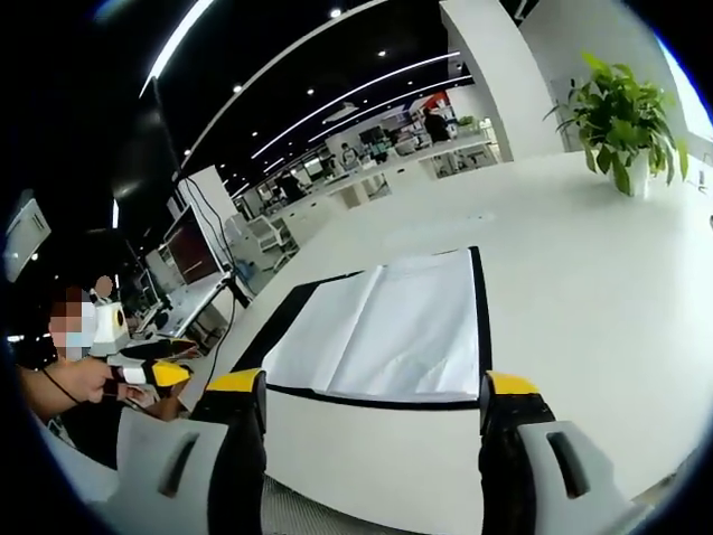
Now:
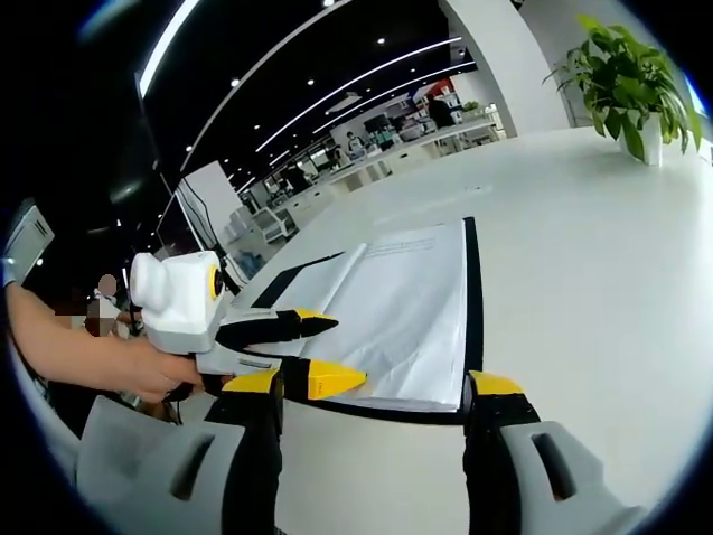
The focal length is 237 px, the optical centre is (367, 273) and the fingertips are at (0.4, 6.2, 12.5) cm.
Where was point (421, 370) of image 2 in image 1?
[451, 371]
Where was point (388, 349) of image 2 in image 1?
[422, 357]
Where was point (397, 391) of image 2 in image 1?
[436, 387]
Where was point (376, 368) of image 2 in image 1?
[414, 371]
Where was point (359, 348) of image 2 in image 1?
[396, 356]
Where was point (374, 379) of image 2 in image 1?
[414, 380]
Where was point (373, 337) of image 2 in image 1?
[406, 348]
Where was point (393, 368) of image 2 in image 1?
[429, 370]
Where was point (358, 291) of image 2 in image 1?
[385, 310]
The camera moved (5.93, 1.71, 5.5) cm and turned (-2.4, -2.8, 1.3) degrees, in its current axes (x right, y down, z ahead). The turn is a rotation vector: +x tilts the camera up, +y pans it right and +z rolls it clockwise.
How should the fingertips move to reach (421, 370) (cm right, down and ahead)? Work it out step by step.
Same point in image 1: (451, 371)
Lens distortion: too large to triangulate
Estimated depth ≈ 16.4 cm
Right of the camera ≈ 4.0 cm
Down from the camera ≈ 7.3 cm
From the fingertips = (right, down, depth) − fingertips = (4.0, 7.3, 16.4) − (0.4, 6.2, 12.5) = (3.6, 1.1, 3.9) cm
Between the fingers? no
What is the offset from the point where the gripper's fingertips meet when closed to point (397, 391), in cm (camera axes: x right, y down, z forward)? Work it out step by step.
Same point in image 1: (436, 387)
Lens distortion: too large to triangulate
Estimated depth ≈ 15.9 cm
Right of the camera ≈ 2.2 cm
Down from the camera ≈ 8.7 cm
From the fingertips = (right, down, depth) − fingertips = (2.2, 8.7, 15.9) − (0.4, 6.2, 12.5) = (1.8, 2.5, 3.4) cm
Between the fingers? no
